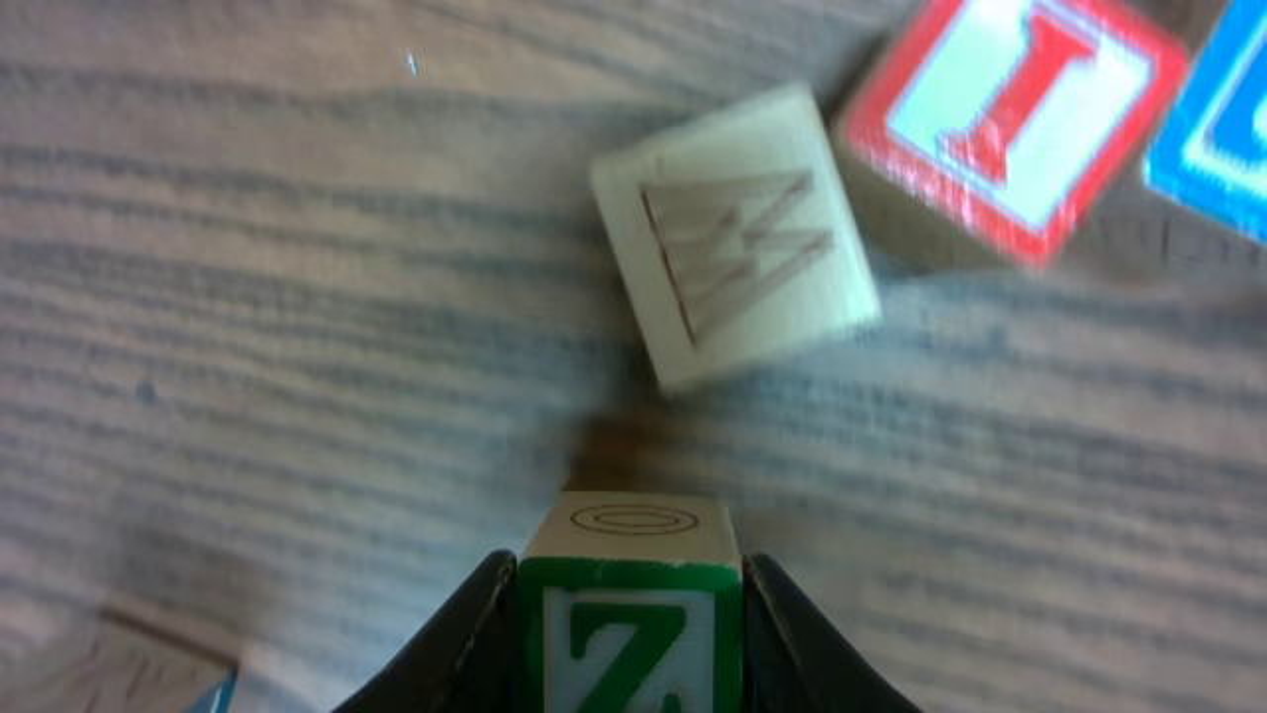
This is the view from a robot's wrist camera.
**To push the pale yellow block located at 723,206 away from the blue-letter block located at 1208,159, which side of the pale yellow block located at 723,206 does my hand go on, left or right, from the camera's view?**
Right.

**Taking error as where the robot ended minus where it should be, in image x increasing rightward: if it should be at the blue-letter block located at 1208,159 but ended at the pale yellow block located at 723,206, is the error negative or positive?**
Negative.

